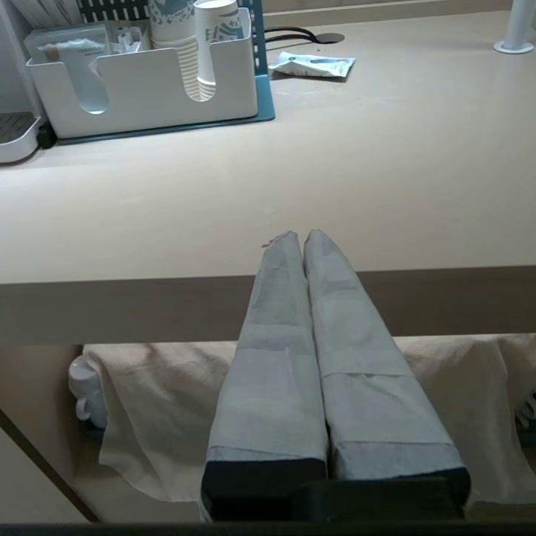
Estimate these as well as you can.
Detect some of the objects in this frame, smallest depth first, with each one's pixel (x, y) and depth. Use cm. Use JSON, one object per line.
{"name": "white plastic organizer", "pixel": [144, 90], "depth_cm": 63.0}
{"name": "white snack packet", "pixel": [292, 64], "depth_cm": 75.0}

